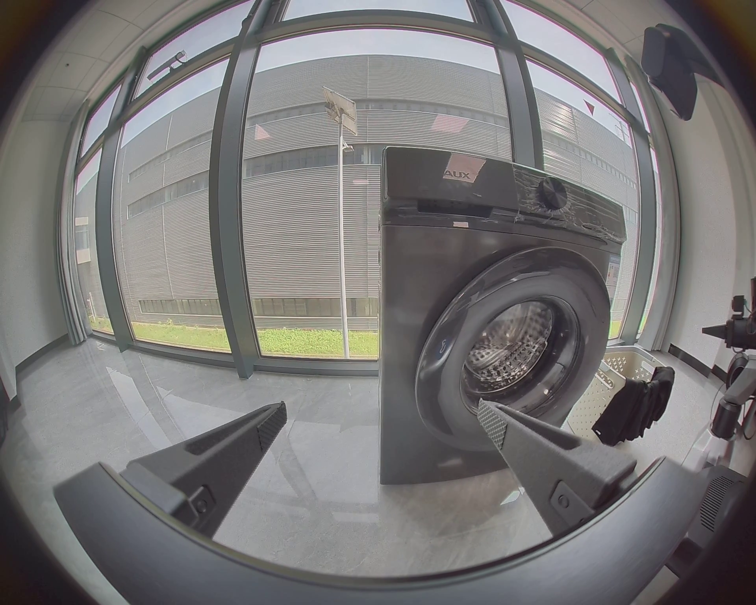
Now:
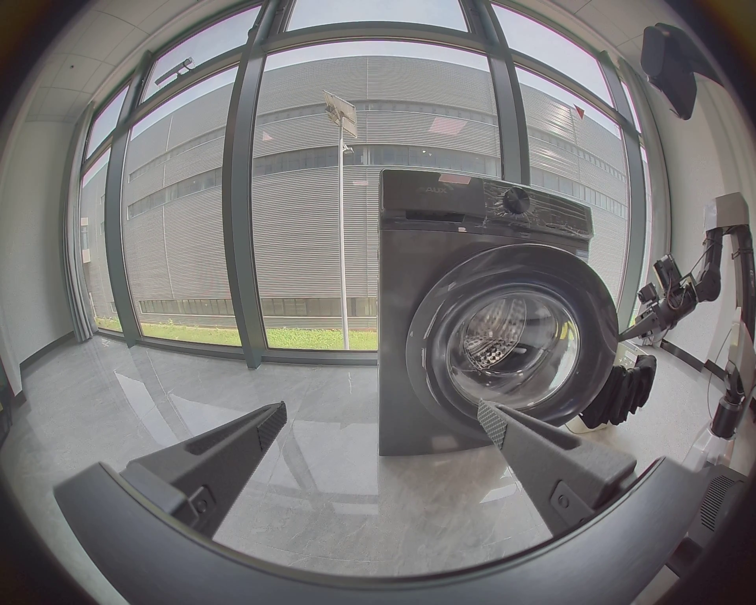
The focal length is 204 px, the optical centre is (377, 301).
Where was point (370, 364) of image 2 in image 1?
[370, 374]
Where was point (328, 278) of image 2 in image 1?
[327, 278]
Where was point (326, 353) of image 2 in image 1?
[323, 362]
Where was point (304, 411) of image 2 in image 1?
[298, 428]
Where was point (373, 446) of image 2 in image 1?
[374, 466]
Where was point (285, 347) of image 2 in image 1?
[280, 353]
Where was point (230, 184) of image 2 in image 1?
[217, 183]
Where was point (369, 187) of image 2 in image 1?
[369, 186]
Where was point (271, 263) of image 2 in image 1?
[268, 263]
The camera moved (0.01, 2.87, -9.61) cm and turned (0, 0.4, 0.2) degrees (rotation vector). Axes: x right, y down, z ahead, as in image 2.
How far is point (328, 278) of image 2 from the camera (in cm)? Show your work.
In image 1: (327, 278)
Lens distortion: small
Without the rotation = (327, 278) rotated by (0, -0.4, -0.2) degrees = (325, 278)
Parallax in x = 325 - 328 = -3 px, too small to triangulate
Estimated depth ≈ 108.4 cm
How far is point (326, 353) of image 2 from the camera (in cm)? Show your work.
In image 1: (323, 362)
Lens distortion: small
Without the rotation = (323, 362) rotated by (0, -0.4, -0.2) degrees = (322, 362)
Parallax in y = 362 - 353 = 9 px, too small to triangulate
Estimated depth ≈ 119.7 cm
